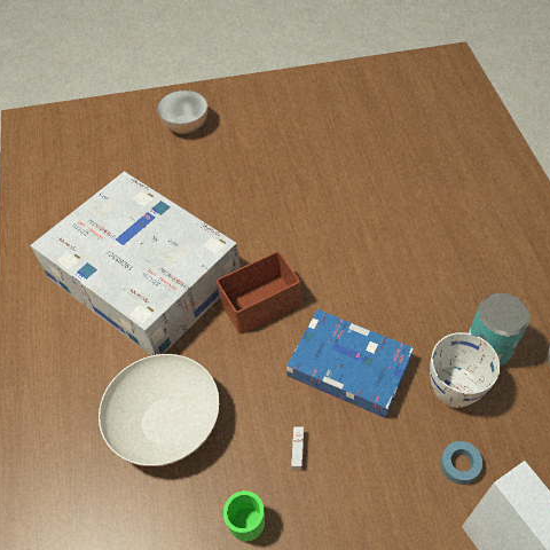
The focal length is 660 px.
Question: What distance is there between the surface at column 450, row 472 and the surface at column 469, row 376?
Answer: Roughly 16 centimeters.

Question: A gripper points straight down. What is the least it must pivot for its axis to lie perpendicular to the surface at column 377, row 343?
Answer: Roughly 0 degrees.

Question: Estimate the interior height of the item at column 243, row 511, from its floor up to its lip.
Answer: Roughly 5 centimeters.

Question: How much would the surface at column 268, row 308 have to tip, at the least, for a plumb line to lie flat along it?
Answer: Roughly 0 degrees.

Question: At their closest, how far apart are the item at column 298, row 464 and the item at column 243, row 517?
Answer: Roughly 7 centimeters.

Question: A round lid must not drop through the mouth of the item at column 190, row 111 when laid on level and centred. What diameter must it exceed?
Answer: Roughly 9 centimeters.

